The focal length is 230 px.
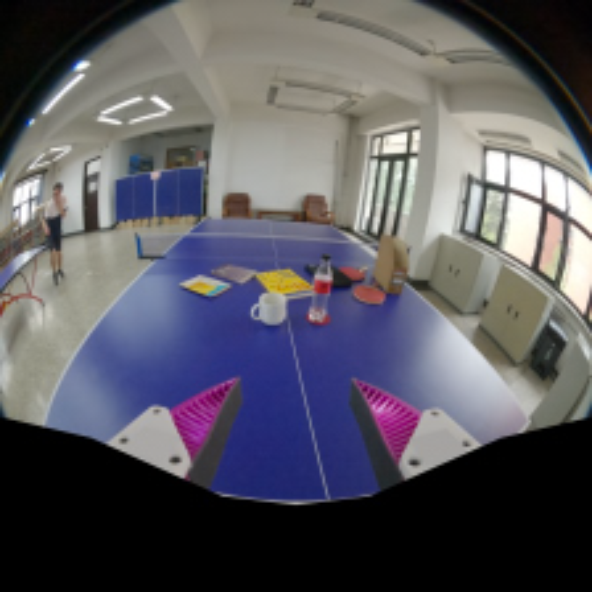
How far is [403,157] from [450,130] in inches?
70.56

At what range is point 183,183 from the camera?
517.7 cm

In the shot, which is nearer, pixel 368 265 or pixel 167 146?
pixel 368 265

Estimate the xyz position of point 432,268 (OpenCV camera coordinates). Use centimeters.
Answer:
(216.9, -43.2, 322.6)

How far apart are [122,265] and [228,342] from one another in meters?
3.496

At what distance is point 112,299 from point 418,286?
4281 mm

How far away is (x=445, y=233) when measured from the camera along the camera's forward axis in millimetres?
2918

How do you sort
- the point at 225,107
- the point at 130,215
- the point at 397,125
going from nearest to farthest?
1. the point at 397,125
2. the point at 225,107
3. the point at 130,215

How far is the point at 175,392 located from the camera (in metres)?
0.468

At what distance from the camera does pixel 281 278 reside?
1.099 metres

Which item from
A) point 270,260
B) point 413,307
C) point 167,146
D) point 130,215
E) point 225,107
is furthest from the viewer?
point 167,146

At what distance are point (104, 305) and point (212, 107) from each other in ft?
14.665

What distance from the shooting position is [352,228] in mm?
6283

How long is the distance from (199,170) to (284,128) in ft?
8.470

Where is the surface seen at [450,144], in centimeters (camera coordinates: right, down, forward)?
(231.4, -226.9, 225.3)

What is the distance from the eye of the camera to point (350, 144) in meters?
5.612

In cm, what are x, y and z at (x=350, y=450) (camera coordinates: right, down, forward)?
(11.1, 32.1, 38.8)

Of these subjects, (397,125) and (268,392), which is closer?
(268,392)

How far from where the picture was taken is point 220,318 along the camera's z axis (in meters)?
0.777

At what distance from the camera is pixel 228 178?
563.7 cm

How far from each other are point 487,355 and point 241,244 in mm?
2751

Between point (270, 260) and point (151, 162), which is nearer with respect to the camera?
point (270, 260)

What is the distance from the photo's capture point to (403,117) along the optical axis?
3.171m
